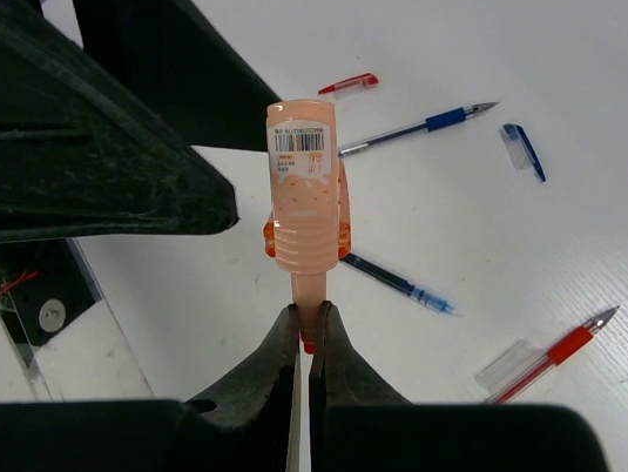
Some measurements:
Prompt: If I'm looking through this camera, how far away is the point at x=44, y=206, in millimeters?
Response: 111 mm.

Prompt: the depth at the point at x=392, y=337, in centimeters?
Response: 32.6 cm.

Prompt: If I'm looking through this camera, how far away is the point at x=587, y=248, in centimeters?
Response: 30.0 cm.

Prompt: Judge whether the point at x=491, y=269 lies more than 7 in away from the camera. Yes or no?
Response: Yes.

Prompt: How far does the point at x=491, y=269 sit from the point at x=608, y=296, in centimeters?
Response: 7.4 cm.

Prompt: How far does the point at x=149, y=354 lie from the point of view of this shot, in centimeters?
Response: 38.6 cm.

